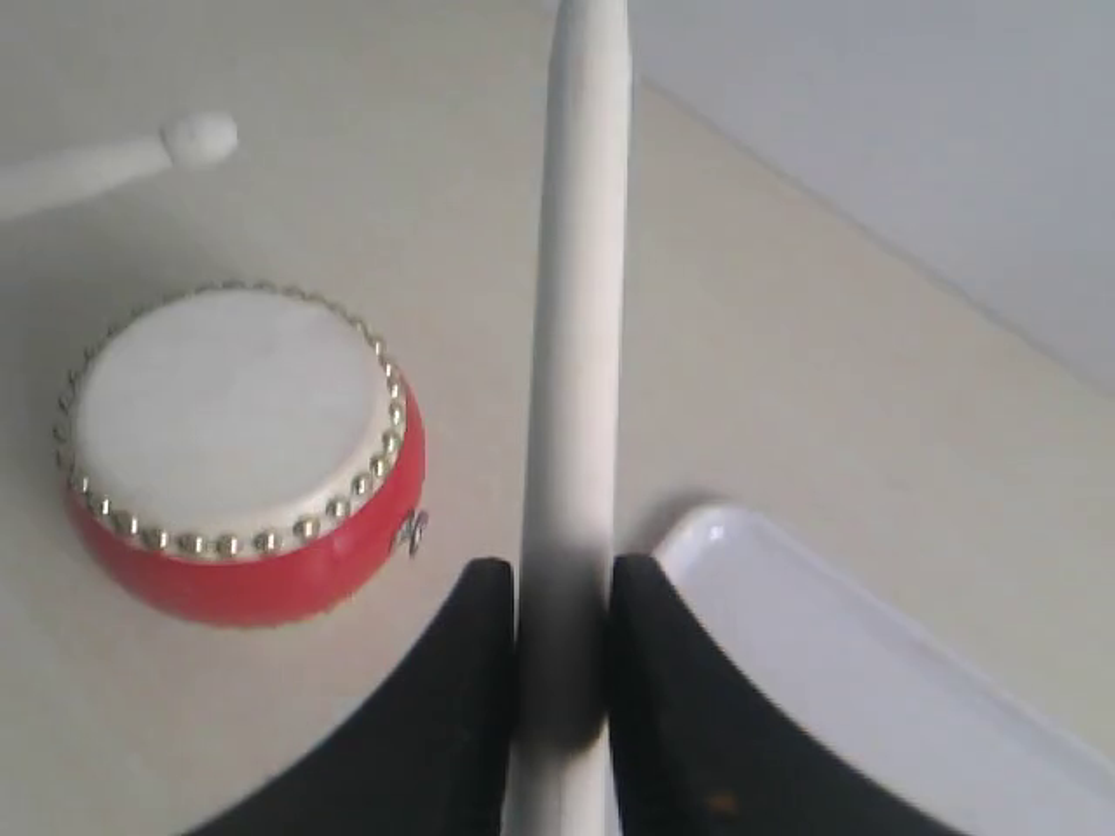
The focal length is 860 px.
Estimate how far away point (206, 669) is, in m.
0.370
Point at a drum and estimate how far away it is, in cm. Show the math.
Pixel: (241, 439)
Edge pixels: (204, 288), (280, 621)
Apparent size = √((280 − 204)² + (621 − 288)²) = 342 px
Actual size ≈ 13.7 cm
Depth = focal length × actual size / apparent size = 860 × 13.7 / 342 = 34.5 cm
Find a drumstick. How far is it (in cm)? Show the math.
Pixel: (560, 796)
Edge pixels: (530, 416), (616, 419)
Apparent size = √((616 − 530)² + (419 − 416)²) = 86 px
Actual size ≈ 1.1 cm
Depth = focal length × actual size / apparent size = 860 × 1.1 / 86 = 11.0 cm
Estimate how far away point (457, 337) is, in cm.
49.5
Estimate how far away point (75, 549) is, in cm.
39.0
